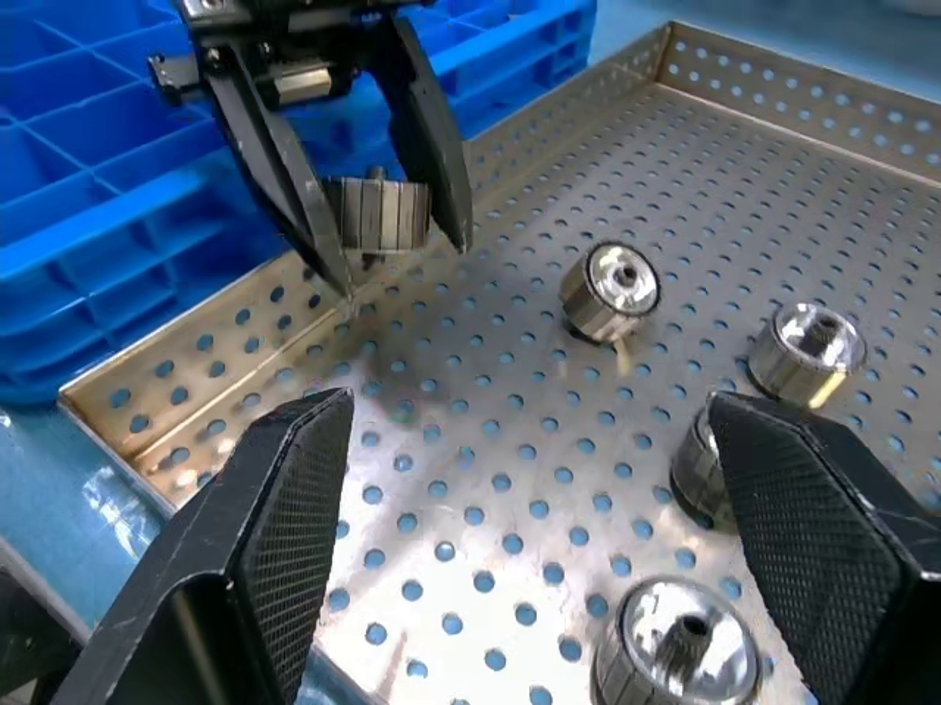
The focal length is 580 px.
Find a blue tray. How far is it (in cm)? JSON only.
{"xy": [128, 213], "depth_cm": 17.5}
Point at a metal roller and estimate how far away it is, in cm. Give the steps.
Location: (609, 293)
Edges: (573, 327), (644, 257)
Apparent size = sqrt((644 - 573)**2 + (327 - 257)**2) = 100 px
True size ~ 4.1 cm
Depth = focal length * true size / apparent size = 580 * 4.1 / 100 = 23.8 cm
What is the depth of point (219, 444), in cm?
19.9
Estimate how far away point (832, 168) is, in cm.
34.5
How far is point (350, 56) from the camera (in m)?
0.189
